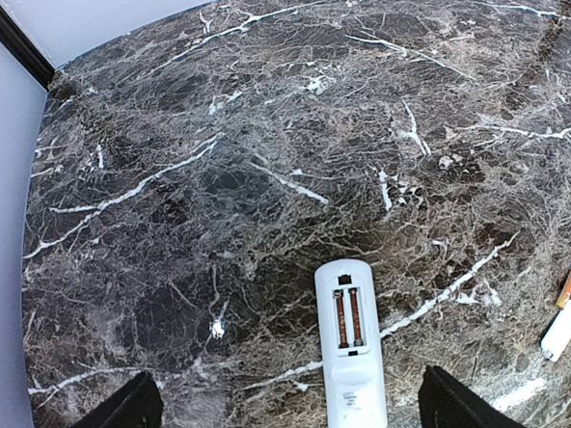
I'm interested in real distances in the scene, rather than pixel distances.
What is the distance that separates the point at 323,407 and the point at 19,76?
0.492 metres

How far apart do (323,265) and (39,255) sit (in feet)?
0.806

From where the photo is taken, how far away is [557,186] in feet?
0.885

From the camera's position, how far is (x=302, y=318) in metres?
0.228

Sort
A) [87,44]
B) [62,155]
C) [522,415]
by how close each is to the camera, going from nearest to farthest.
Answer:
[522,415], [62,155], [87,44]

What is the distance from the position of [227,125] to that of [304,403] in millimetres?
230

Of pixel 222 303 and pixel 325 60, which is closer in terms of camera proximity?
pixel 222 303

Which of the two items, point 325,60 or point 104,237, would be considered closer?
point 104,237

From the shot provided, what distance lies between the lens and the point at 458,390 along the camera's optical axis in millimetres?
72

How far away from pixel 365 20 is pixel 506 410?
16.44 inches

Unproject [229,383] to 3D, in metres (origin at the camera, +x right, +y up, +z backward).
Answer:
(-0.040, -0.120, -0.213)

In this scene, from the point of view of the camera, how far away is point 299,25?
1.046ft

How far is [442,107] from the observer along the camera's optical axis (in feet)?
0.954

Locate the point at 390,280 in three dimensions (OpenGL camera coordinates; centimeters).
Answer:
(7.9, -5.0, -23.8)

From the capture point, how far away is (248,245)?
24.4 cm

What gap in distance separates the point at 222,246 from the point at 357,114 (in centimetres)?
16.4

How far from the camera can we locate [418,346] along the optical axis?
8.77 inches

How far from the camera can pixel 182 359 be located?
0.711 feet

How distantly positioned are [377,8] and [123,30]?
0.304m

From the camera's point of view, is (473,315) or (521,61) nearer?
(473,315)

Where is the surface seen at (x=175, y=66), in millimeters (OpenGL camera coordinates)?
(-111, 148, -298)

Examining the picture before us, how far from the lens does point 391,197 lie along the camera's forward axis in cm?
25.9

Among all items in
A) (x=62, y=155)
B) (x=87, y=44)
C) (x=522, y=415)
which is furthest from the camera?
(x=87, y=44)
